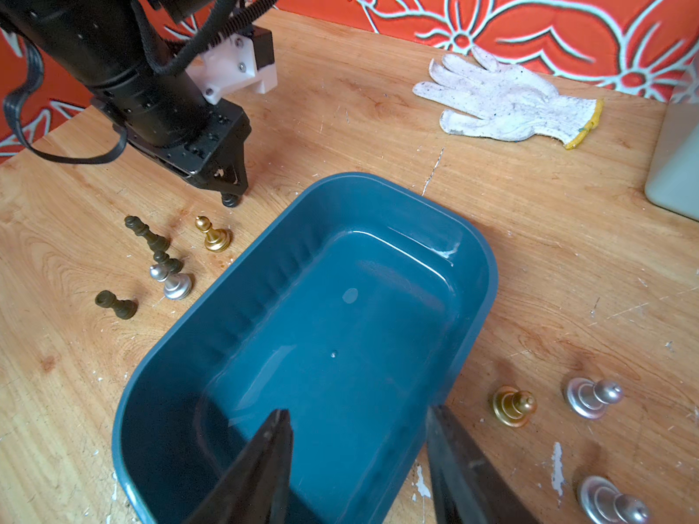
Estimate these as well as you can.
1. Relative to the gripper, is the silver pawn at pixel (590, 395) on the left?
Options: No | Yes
No
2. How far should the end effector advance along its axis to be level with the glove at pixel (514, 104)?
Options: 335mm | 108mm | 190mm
335mm
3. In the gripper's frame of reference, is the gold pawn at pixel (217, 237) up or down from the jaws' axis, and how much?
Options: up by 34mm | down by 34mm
down by 34mm
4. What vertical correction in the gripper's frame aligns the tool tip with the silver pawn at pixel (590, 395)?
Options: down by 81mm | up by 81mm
down by 81mm
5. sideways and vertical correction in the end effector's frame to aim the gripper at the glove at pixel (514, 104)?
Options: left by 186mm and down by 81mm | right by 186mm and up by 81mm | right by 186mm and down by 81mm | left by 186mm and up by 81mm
right by 186mm and up by 81mm
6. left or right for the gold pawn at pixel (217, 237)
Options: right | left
left
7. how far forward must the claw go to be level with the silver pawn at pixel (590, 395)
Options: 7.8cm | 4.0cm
7.8cm
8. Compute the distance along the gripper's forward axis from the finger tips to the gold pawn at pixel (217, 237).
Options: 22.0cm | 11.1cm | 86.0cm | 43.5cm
22.0cm
